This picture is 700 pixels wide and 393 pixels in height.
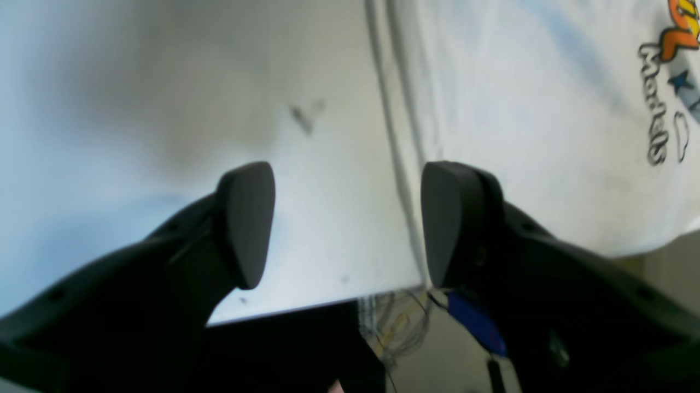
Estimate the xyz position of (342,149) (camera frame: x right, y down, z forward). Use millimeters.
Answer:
(-7, -27, 160)

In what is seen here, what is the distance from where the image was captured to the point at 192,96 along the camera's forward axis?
5.36 inches

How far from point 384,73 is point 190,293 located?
0.458 ft

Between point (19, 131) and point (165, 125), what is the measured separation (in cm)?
5.5

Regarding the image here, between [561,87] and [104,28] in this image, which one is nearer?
[104,28]

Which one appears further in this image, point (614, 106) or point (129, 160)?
point (614, 106)

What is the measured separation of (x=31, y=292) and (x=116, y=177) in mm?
62

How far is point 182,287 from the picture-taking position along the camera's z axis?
0.07m

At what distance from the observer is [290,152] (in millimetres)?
153

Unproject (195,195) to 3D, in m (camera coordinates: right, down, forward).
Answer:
(-0.077, -0.002, 0.142)

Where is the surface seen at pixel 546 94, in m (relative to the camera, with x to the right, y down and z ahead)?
(0.128, -0.071, 0.198)

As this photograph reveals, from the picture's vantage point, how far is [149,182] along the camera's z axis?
13.6 centimetres

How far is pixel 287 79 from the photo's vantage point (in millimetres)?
147

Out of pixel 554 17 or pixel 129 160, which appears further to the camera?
pixel 554 17

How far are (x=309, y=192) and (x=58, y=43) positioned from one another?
121 mm

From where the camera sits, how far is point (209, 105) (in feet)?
0.46

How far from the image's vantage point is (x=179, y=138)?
137mm

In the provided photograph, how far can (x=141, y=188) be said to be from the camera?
135 mm

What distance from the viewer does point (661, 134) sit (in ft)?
0.79

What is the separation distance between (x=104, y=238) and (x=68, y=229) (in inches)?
0.57

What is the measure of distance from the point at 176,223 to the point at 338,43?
12.0 cm
